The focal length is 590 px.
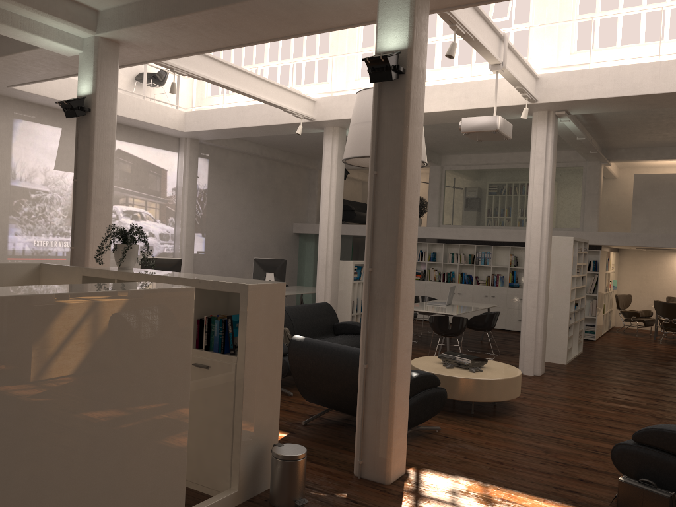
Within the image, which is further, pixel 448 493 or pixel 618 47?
pixel 618 47

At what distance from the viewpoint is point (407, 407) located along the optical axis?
19.4ft

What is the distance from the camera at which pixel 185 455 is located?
4.50 metres

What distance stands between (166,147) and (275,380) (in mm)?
11776

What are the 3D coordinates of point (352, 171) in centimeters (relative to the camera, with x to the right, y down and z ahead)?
(60, -330, 2350)

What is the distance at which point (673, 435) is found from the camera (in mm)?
5139

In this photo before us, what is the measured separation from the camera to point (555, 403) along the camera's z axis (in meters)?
9.11

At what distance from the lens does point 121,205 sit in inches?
575

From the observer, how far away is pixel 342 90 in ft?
45.1

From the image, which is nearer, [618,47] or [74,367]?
[74,367]

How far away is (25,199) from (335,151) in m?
6.79

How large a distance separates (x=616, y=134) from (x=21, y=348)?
566 inches

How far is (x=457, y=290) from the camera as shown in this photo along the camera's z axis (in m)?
18.0

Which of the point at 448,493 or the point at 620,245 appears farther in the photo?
the point at 620,245

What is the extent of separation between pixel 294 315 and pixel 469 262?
882cm

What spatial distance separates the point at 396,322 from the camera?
18.5ft

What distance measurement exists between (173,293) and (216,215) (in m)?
13.5

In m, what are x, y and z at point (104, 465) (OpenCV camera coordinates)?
(-1.55, 1.41, 3.88)

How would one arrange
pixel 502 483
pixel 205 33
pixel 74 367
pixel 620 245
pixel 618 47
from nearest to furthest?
pixel 74 367 < pixel 502 483 < pixel 205 33 < pixel 618 47 < pixel 620 245

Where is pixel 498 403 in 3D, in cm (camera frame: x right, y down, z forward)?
(245, 228, 894)

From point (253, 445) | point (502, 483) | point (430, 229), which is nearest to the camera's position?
point (253, 445)

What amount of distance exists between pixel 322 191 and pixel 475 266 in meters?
6.43

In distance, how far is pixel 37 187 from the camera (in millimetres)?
12737
